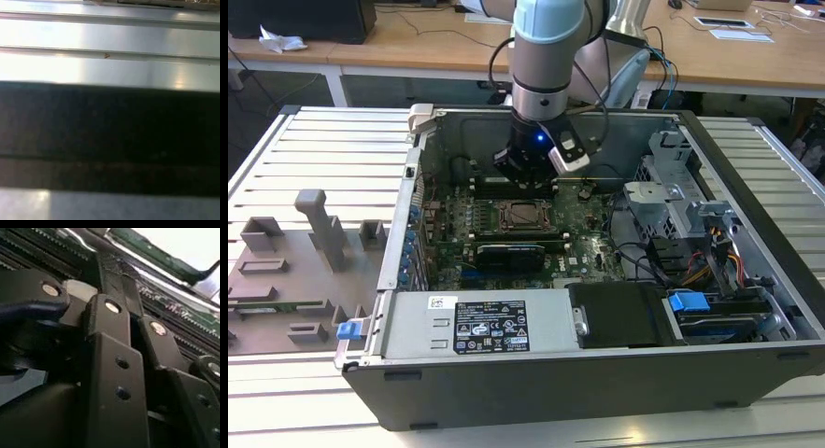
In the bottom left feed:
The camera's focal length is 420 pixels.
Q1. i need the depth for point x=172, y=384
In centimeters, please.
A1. 10 centimeters.

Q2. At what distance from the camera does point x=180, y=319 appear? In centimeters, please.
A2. 17 centimeters.

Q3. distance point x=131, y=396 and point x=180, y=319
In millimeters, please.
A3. 93 millimeters.

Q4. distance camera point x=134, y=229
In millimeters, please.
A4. 141 millimeters.

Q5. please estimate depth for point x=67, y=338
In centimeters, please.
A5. 11 centimeters.

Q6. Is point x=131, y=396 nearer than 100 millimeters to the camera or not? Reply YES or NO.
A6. YES.

